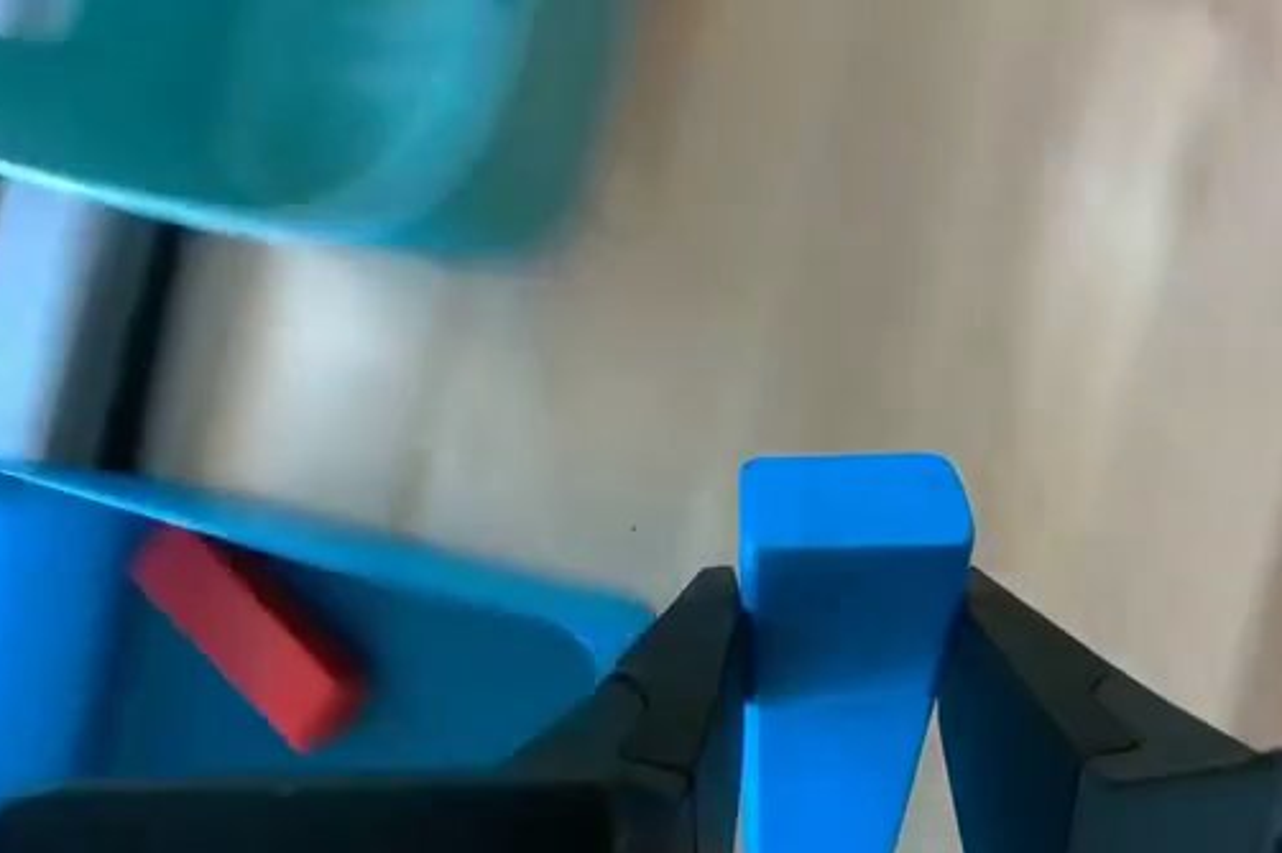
(1) How wide is the red block at [246, 637], for grasping purposes?
A. 0.048 meters B. 0.090 meters C. 0.026 meters D. 0.014 meters
Solution: C
(2) If you measured the red block at [246, 637] with a tape, what would you get along its longest side?
A. 0.045 meters B. 0.078 meters
Solution: B
(3) What's the distance to the small blue block at [854, 552] from the camera position?
A. 0.084 meters B. 0.122 meters
Solution: A
(4) Say how far the small blue block at [854, 552] is from the red block at [246, 637].
A. 0.216 meters B. 0.394 meters
Solution: A
